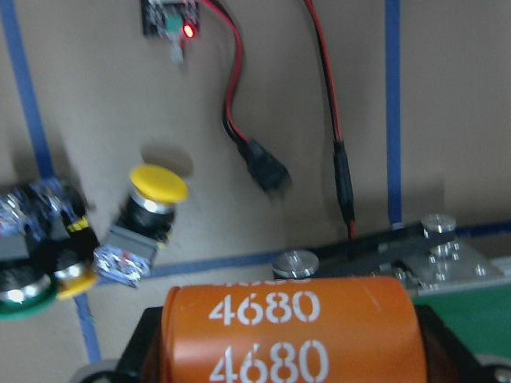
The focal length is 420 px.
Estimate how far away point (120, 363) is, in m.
0.11
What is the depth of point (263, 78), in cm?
27.9
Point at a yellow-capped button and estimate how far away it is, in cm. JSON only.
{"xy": [157, 184], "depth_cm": 26.4}
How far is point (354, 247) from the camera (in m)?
0.26
